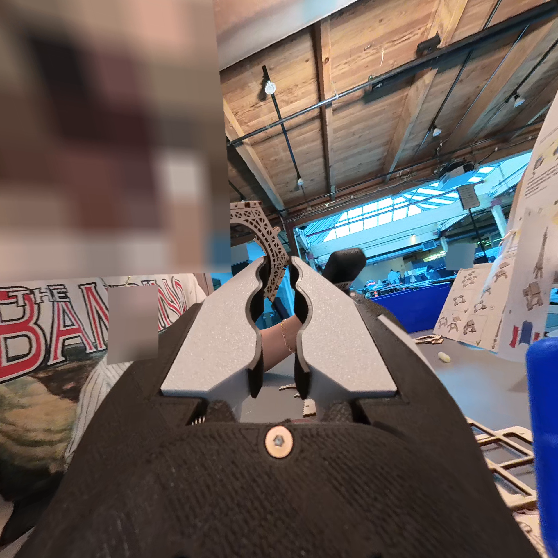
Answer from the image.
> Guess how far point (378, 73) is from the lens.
2.91 metres
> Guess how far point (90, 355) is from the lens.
0.29 metres
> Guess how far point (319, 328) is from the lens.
0.08 metres
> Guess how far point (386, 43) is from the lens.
2.59 metres
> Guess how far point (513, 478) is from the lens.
0.13 metres
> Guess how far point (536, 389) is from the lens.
0.07 metres
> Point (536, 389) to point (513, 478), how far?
0.12 metres
